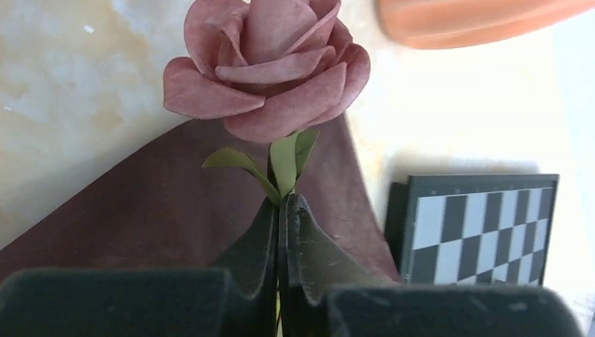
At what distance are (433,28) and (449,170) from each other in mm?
147

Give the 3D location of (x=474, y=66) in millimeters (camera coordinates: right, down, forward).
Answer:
(151, -87, 340)

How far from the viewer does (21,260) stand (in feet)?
0.430

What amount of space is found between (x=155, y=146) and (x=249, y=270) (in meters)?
0.095

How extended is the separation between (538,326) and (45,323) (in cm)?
3.9

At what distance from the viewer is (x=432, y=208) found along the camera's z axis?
0.930 feet

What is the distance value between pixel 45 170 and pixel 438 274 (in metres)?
0.267

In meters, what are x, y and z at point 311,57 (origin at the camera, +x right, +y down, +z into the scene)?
(0.003, -0.026, 0.094)

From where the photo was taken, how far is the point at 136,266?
0.515ft

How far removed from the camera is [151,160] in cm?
15.8

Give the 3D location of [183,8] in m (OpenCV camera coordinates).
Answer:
(-0.047, -0.066, 0.162)

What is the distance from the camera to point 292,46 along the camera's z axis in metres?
0.094

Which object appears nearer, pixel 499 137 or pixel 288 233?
pixel 288 233

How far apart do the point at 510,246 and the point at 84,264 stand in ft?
1.252

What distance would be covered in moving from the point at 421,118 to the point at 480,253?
0.458 feet

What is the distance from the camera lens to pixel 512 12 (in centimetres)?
19.2

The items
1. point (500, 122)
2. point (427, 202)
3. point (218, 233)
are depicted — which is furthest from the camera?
point (500, 122)

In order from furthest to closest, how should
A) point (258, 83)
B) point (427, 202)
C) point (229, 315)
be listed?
point (427, 202) → point (258, 83) → point (229, 315)

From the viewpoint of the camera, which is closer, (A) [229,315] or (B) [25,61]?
(A) [229,315]

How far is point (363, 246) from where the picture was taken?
9.37 inches

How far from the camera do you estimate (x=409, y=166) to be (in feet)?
0.957

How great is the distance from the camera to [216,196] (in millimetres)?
178

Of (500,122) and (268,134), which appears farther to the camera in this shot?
(500,122)
